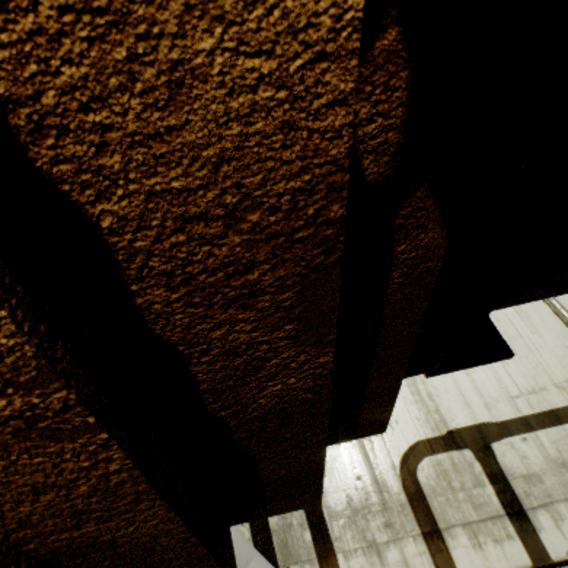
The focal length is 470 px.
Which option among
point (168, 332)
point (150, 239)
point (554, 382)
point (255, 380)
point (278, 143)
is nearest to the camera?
point (278, 143)

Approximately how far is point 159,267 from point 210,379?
0.37 metres

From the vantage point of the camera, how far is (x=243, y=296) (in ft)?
2.70

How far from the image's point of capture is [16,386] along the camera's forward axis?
457 mm

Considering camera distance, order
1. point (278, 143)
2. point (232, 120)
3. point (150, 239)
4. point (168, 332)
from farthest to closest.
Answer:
point (168, 332)
point (150, 239)
point (278, 143)
point (232, 120)

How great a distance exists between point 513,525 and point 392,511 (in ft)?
3.63

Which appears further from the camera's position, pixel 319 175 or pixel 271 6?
pixel 319 175

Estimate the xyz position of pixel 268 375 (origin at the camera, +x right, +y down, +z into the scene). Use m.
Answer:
(-0.04, 0.21, 1.05)

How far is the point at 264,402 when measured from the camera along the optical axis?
1142mm

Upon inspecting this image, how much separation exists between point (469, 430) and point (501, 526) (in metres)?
0.97

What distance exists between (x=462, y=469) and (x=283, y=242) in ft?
16.4

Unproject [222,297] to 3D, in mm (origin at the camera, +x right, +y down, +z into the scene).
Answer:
(-112, 25, 809)

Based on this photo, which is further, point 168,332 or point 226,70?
point 168,332

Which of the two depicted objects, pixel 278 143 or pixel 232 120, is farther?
pixel 278 143

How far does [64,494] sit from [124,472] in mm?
112

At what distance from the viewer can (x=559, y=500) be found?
187 inches

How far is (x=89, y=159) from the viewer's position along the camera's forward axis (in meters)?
0.55

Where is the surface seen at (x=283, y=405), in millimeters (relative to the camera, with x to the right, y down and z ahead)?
(-7, 312, 1179)

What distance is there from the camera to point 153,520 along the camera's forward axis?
884 millimetres

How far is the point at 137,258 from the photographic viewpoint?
691mm

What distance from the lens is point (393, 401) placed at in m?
1.93

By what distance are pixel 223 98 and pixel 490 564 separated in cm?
515

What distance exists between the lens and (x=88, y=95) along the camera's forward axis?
1.65ft
